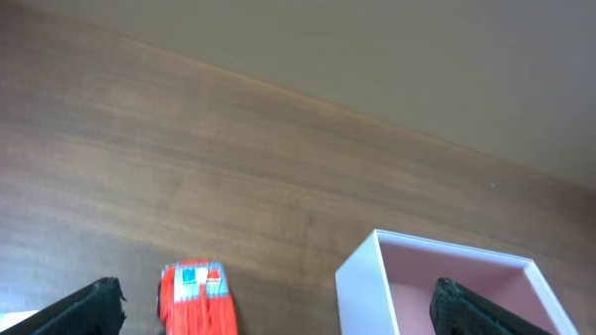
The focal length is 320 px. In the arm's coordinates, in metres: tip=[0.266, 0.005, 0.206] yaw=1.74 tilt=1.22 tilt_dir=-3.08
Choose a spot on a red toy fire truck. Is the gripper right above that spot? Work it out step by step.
Red toy fire truck: at (196, 311)
Where the gripper would land: below the image
Offset right in the image ≈ -0.016 m
Offset up in the image ≈ 0.048 m
Image right, in the arm's axes = (cos(yaw), sin(yaw)) = (cos(1.74), sin(1.74)) = (-0.168, 0.986)
Image up, in the arm's axes = (-sin(yaw), cos(yaw)) = (-0.986, -0.168)
Move = offset right * image right + offset up * image up = -0.016 * (-0.168, 0.986) + 0.048 * (-0.986, -0.168) = (-0.045, -0.024) m
New position = tip + move = (0.266, 0.005) + (-0.045, -0.024) = (0.221, -0.019) m
Distance to move = sqrt((-0.045)^2 + (-0.024)^2) = 0.051 m
Lined up (within 0.02 m)? 0.051 >= 0.02, so no
